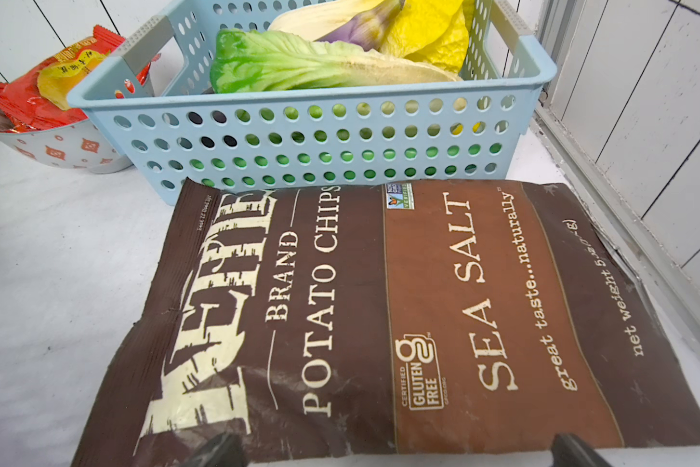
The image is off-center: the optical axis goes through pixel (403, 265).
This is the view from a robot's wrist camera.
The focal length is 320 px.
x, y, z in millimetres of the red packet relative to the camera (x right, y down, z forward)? [-278, -136, 256]
